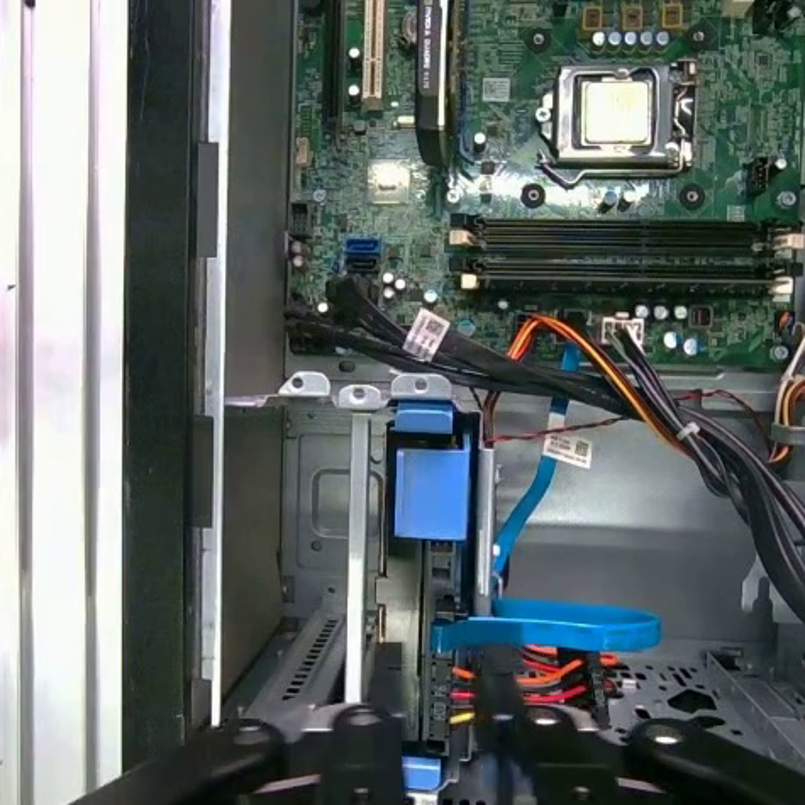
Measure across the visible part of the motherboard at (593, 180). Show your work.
Physical span ≈ 24.6 cm
Opposite edges: (291, 173), (800, 185)
Apparent span = sqrt((800 - 291)^2 + (185 - 173)^2) = 509 px
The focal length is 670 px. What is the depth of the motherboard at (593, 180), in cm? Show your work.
Distance = focal length * physical span / apparent span = 670 * 24.6 / 509 = 32.4 cm
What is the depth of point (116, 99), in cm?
36.5
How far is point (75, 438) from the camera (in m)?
0.375
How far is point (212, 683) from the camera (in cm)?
19.6
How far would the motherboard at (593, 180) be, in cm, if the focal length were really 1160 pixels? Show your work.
Distance = focal length * physical span / apparent span = 1160 * 24.6 / 509 = 56.1 cm
